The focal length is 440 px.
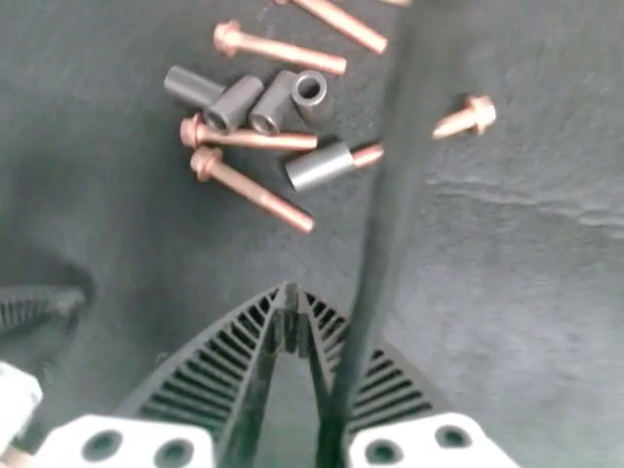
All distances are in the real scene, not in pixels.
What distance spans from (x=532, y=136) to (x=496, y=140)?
0.02 metres

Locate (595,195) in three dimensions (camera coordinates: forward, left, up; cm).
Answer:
(22.6, -13.9, 2.0)

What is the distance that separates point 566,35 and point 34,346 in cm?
31.1

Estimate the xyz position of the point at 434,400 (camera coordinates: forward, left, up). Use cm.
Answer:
(8.6, -2.2, -3.2)

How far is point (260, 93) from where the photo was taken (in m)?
0.25

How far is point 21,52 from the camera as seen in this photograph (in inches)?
10.85

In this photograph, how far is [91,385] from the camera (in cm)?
24.6

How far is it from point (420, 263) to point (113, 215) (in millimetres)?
176

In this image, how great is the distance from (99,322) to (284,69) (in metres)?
0.18

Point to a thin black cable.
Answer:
(385,175)

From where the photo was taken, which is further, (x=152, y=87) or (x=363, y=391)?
(x=152, y=87)

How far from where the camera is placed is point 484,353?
22.2 cm

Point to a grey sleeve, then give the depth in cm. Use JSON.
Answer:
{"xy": [317, 164], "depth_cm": 23.8}

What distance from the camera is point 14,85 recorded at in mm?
273

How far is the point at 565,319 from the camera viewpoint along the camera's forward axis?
220 millimetres

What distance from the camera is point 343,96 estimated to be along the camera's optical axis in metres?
0.25

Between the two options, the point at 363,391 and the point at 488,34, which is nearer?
the point at 363,391

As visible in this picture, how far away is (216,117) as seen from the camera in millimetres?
236
